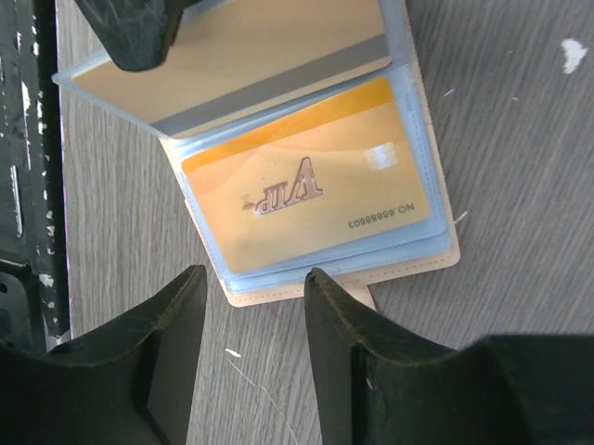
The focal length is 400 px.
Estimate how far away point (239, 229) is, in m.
0.17
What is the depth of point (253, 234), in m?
0.17
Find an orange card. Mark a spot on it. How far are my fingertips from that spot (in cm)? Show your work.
Where the fingertips would meet: at (252, 276), depth ≈ 14.9 cm
Orange card: at (307, 184), depth ≈ 15.4 cm
Ahead = object depth − fingertip depth = 15.4 − 14.9 = 0.5 cm
Right of the fingertips ≈ 2.1 cm
Down from the fingertips ≈ -3.4 cm
Distance = √(ahead² + right² + down²) = √(0.5² + 2.1² + (-3.4)²) = 4.0 cm
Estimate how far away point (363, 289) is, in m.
0.18
